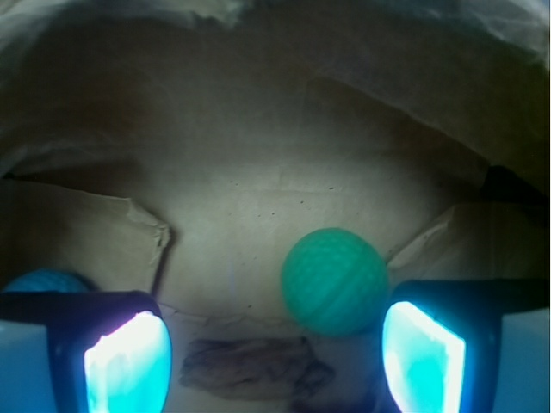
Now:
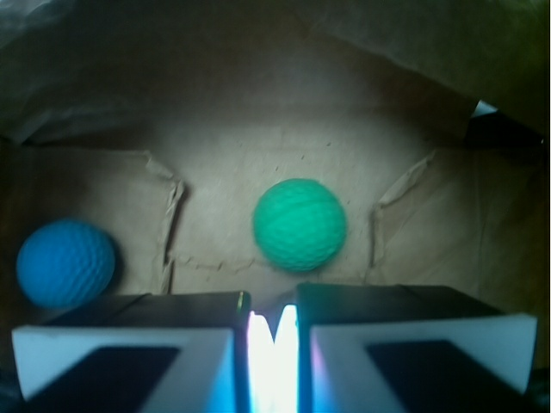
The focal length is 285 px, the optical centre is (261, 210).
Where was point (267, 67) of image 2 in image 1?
[264, 107]
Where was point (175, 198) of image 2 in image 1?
[160, 246]
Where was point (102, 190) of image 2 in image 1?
[82, 231]
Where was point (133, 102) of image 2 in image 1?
[117, 137]
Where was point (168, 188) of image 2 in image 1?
[153, 234]
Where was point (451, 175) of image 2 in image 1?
[465, 228]
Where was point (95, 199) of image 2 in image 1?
[75, 240]
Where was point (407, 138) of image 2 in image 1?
[418, 185]
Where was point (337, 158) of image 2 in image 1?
[341, 205]
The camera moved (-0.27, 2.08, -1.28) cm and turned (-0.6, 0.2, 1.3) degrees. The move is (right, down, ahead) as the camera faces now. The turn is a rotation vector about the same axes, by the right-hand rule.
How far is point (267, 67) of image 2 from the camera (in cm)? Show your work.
In image 1: (264, 107)
Lens distortion: small
With the camera's turn undone = (264, 107) rotated by (0.6, -0.2, -1.3) degrees = (261, 104)
Disparity in y = 104 − 67 = 37 px
Pixels from centre = 104 − 210 = -106 px
Depth = (focal length × move down − pixels from centre × move ahead) ÷ disparity = (285 × 2.08 − (-106) × (-1.28)) ÷ 37 = (592.8 − 135.68) ÷ 37 = 457.12 ÷ 37 = 12.4 cm
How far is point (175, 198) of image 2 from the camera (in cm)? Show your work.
In image 1: (160, 246)
Lens distortion: small
With the camera's turn undone = (160, 246) rotated by (0.6, -0.2, -1.3) degrees = (160, 245)
Disparity in y = 245 − 198 = 47 px
Pixels from centre = 245 − 210 = 35 px
Depth = (focal length × move down − pixels from centre × move ahead) ÷ disparity = (285 × 2.08 − 35 × (-1.28)) ÷ 47 = (592.8 − (-44.8)) ÷ 47 = 637.6 ÷ 47 = 13.6 cm
